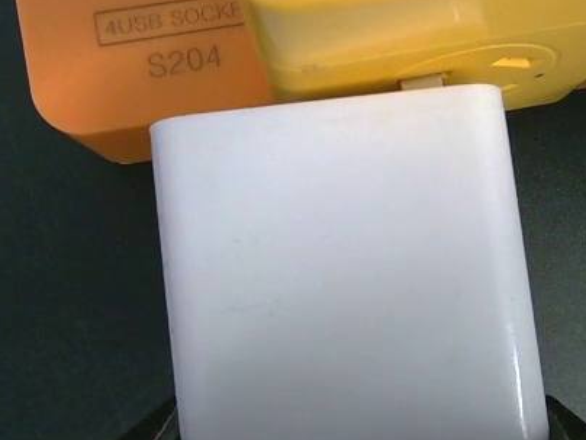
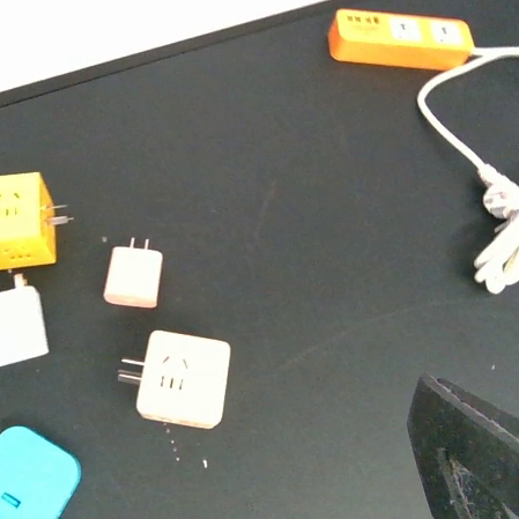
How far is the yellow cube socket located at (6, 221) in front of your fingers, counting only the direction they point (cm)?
Projected onto the approach axis, the distance from the fingertips to the yellow cube socket located at (6, 221) comes to 24.7 cm.
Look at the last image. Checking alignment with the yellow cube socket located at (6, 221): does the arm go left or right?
The yellow cube socket located at (6, 221) lies to the gripper's left.
